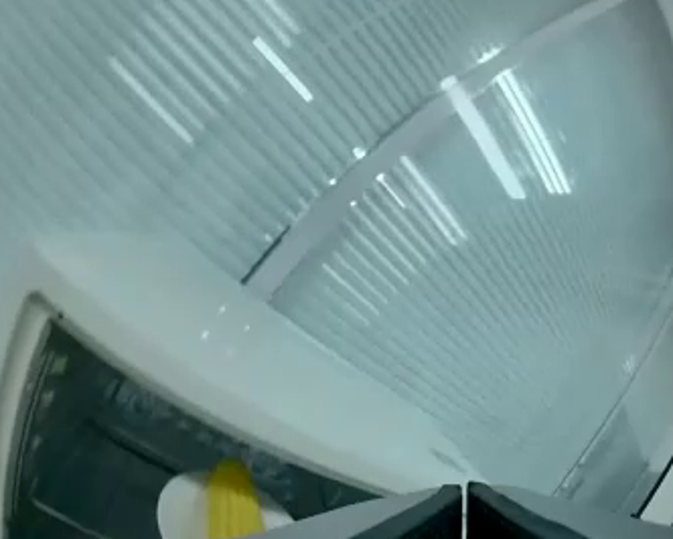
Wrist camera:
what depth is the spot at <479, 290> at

around 49.3 cm

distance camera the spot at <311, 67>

around 38.6 cm

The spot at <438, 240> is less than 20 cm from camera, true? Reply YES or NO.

NO

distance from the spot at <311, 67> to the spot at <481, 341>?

around 50.8 cm

